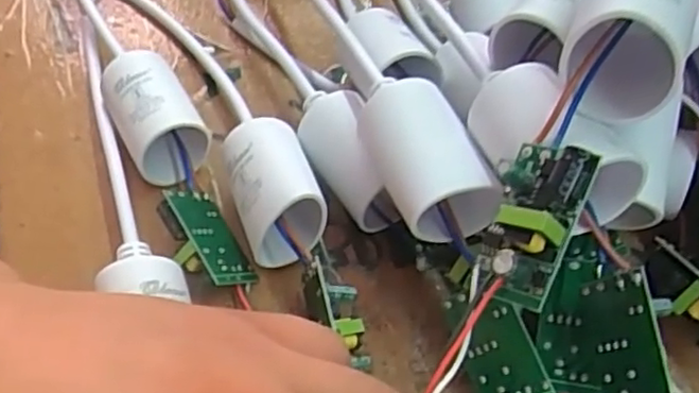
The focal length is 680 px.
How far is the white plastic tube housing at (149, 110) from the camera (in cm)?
24.8
